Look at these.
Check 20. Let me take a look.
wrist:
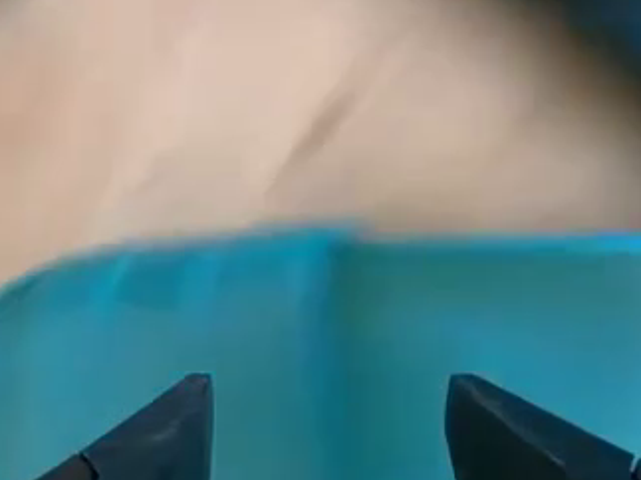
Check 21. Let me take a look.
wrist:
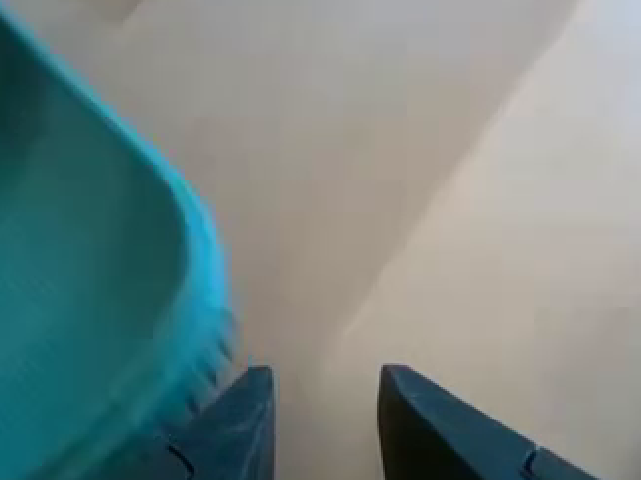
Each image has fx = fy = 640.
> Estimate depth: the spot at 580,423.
12.8 cm
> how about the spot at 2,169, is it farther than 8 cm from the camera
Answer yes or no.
yes
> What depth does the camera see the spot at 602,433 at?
12.7 cm
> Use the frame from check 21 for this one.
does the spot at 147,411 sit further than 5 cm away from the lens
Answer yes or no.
yes
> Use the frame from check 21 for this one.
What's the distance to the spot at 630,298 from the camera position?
14.1 cm
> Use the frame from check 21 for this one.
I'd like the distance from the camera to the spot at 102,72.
16.6 cm
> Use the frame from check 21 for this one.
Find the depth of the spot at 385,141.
15.8 cm
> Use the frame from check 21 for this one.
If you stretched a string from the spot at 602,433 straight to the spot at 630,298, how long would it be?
3.0 cm
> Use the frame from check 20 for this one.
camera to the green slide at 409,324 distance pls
16.6 cm
